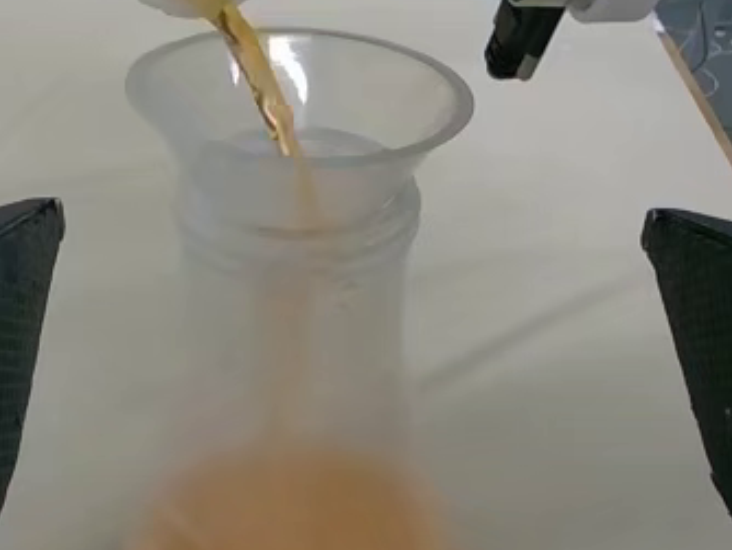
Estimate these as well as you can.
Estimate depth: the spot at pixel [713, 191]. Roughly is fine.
Approximately 46 centimeters.
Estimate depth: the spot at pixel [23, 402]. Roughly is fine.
Approximately 9 centimeters.
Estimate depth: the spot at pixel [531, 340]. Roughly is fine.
Approximately 33 centimeters.
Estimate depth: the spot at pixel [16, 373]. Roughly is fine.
Approximately 8 centimeters.
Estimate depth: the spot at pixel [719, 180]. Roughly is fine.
Approximately 47 centimeters.
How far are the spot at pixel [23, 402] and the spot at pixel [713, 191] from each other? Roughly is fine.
I get 43 centimeters.
